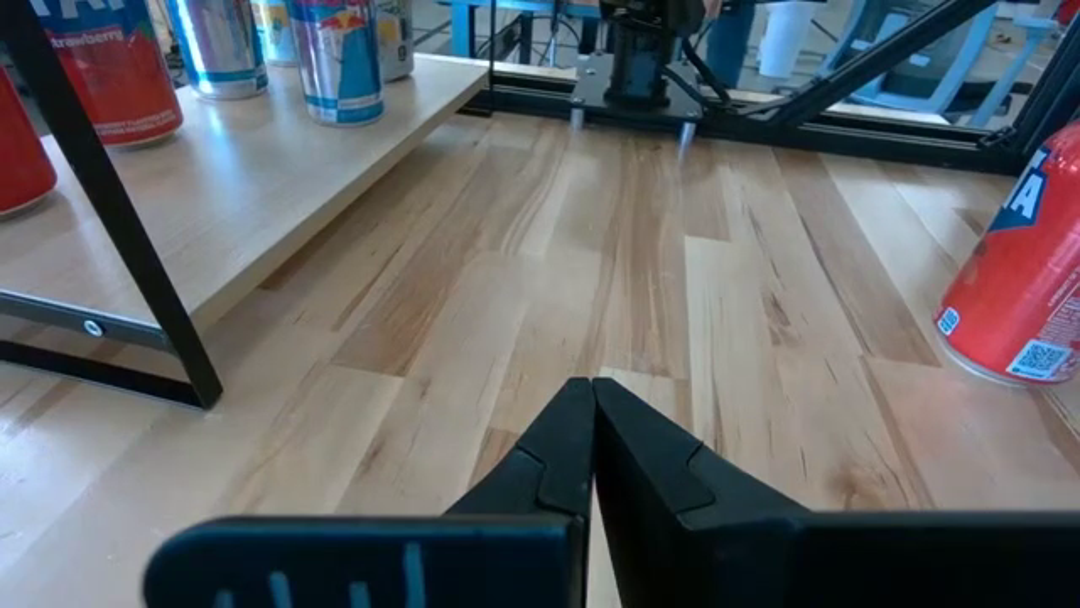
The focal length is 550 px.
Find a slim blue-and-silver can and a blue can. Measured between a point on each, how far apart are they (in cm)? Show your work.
Slim blue-and-silver can: pixel (220, 34), depth ≈ 37.5 cm
Blue can: pixel (334, 34), depth ≈ 34.4 cm
Gap in the image plane ≈ 9.3 cm
Depth gap = 37.5 − 34.4 = 3.1 cm
Straight-line distance = √(gap in the image plane² + depth gap²) = √(9.3² + 3.1²) = 9.8 cm
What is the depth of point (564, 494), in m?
0.062
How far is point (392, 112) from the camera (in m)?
0.405
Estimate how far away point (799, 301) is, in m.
0.325
